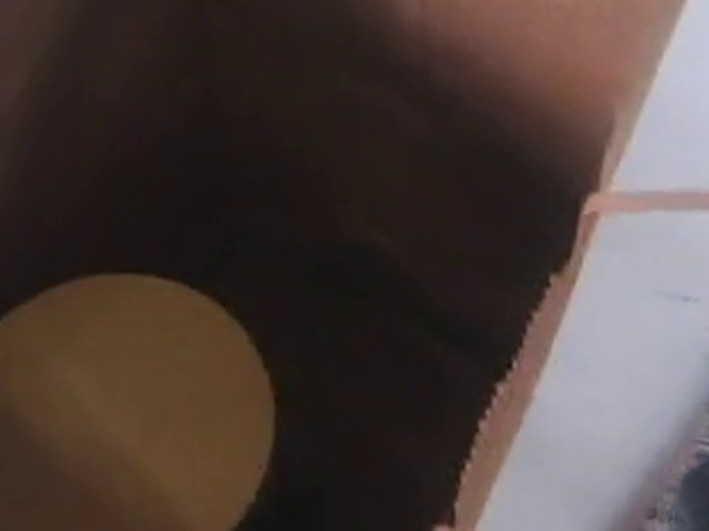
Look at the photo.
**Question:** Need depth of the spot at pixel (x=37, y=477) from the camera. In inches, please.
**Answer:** around 11.1 inches

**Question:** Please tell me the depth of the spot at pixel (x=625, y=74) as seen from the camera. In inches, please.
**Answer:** around 10.1 inches

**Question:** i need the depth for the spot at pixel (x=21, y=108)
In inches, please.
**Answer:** around 11.4 inches

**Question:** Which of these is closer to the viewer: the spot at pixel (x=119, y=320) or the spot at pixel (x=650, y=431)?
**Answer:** the spot at pixel (x=119, y=320)

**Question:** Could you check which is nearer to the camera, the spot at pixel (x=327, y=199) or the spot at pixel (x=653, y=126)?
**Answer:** the spot at pixel (x=327, y=199)

